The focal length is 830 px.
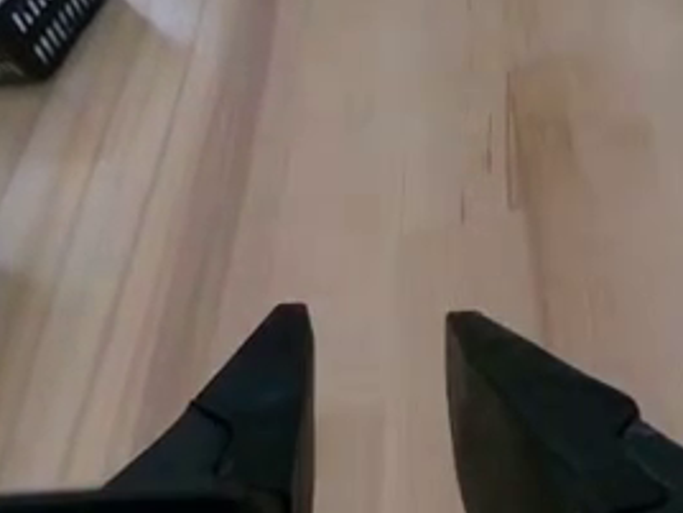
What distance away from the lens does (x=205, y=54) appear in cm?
41.5

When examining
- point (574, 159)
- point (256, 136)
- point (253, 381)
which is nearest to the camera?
point (253, 381)

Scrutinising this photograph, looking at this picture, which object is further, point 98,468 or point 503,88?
point 503,88

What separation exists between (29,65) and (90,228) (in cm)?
14.6

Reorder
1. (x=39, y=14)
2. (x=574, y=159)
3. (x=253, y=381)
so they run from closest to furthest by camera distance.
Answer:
(x=253, y=381) → (x=574, y=159) → (x=39, y=14)

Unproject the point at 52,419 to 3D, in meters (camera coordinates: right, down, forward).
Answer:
(-0.106, 0.060, 0.306)

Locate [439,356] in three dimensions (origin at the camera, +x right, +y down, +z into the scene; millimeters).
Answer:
(30, 30, 256)

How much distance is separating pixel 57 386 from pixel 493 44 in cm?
21.7

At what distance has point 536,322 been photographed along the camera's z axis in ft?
0.816

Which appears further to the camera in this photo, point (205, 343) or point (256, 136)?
point (256, 136)

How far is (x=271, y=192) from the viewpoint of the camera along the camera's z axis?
0.332 metres

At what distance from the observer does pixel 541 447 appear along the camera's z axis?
0.079 metres

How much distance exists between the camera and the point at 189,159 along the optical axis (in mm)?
368

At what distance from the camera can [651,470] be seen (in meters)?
0.068

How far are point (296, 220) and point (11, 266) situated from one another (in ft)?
0.478

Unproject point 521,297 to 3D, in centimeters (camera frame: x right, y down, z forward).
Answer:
(5.5, 1.2, 25.6)

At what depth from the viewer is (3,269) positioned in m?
0.376

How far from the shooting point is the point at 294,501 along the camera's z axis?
0.256ft

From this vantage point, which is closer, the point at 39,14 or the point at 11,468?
the point at 11,468

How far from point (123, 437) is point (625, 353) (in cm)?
16.8

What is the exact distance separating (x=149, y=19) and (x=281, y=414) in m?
0.427

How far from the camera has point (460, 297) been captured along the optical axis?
26.6 cm

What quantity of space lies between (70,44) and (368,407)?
32.7 cm
